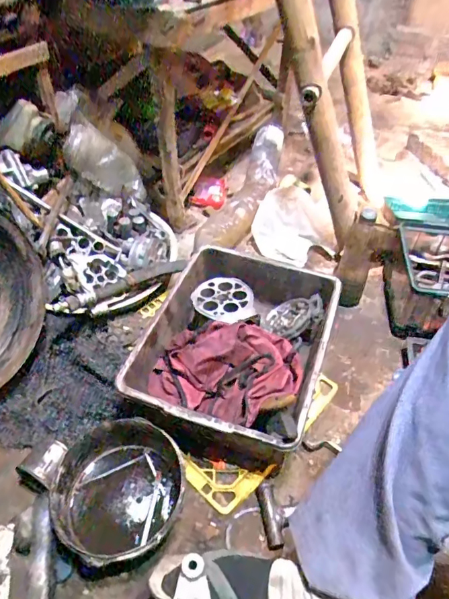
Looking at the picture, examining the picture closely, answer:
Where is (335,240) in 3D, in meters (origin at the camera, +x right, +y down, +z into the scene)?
(0.271, -0.144, 1.071)

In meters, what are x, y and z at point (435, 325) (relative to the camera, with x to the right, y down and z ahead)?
(0.448, 0.055, 0.929)

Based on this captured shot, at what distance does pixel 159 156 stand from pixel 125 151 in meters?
0.087

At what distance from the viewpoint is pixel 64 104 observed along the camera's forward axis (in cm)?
91.0

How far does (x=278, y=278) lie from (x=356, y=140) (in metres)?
0.652

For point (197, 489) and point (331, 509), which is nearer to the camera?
point (331, 509)

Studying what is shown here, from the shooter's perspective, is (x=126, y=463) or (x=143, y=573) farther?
(x=126, y=463)

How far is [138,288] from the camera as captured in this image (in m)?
0.901

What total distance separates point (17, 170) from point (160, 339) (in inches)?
19.29

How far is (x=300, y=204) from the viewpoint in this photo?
1062 mm

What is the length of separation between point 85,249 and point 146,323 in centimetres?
21.9

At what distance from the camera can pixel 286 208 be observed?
1073 millimetres

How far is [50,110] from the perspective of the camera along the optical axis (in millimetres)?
912

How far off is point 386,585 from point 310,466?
308mm

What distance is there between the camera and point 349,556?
44.9 centimetres

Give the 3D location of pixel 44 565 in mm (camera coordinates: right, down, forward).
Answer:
(-229, 336, 554)

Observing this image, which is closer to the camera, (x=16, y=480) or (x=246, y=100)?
(x=16, y=480)

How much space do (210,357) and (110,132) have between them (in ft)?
1.859

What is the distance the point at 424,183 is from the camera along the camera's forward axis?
152.1cm

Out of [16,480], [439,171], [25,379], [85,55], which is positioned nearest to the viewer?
[16,480]

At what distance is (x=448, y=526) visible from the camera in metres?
0.420

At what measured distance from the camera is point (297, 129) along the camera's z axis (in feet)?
4.355

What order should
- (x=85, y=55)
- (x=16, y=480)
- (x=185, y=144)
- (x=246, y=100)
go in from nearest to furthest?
1. (x=16, y=480)
2. (x=85, y=55)
3. (x=185, y=144)
4. (x=246, y=100)
